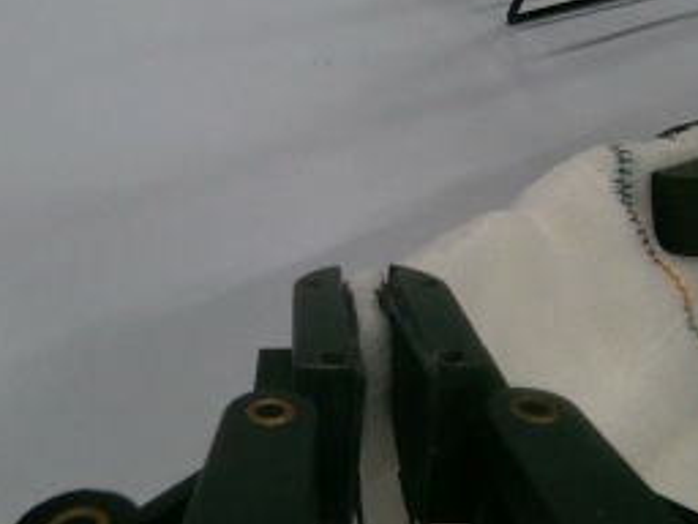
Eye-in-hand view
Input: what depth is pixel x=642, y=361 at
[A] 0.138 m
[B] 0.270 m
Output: A
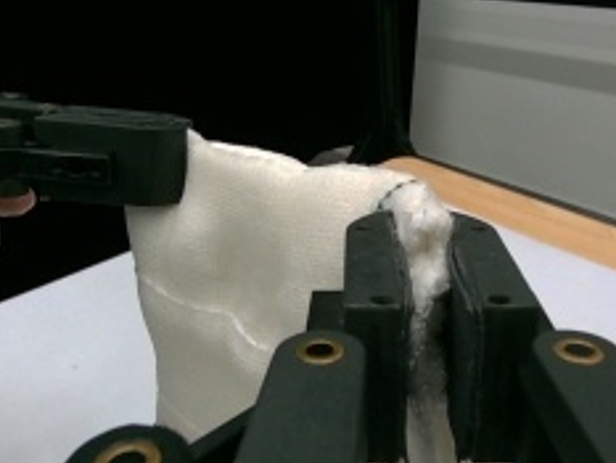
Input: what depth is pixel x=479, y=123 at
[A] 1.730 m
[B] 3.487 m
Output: A
